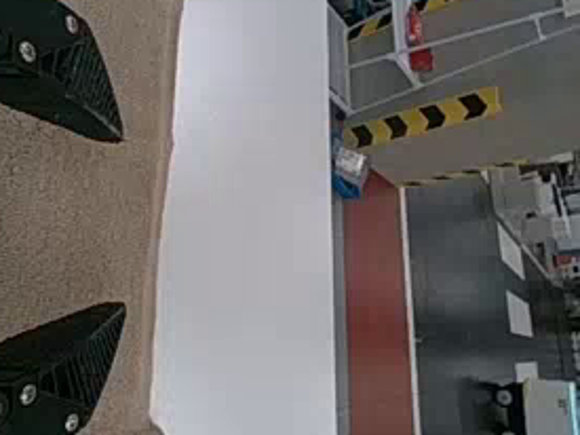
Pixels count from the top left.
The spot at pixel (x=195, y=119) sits 36.7 centimetres from the camera.
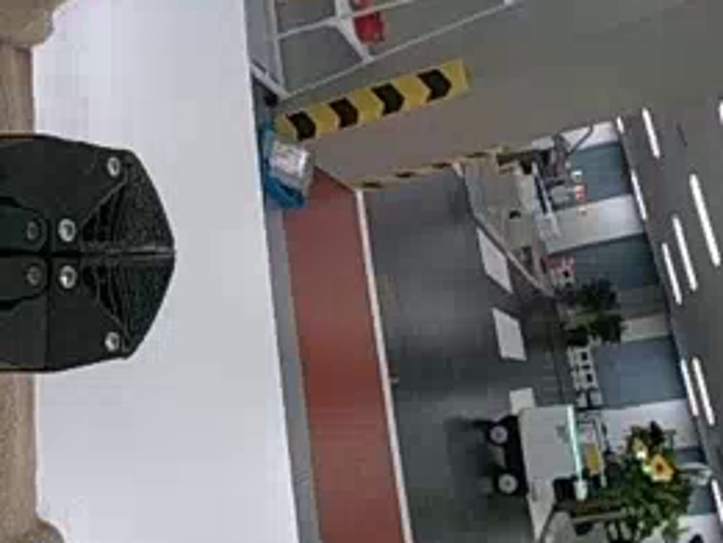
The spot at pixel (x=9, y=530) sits 26.0 centimetres from the camera.
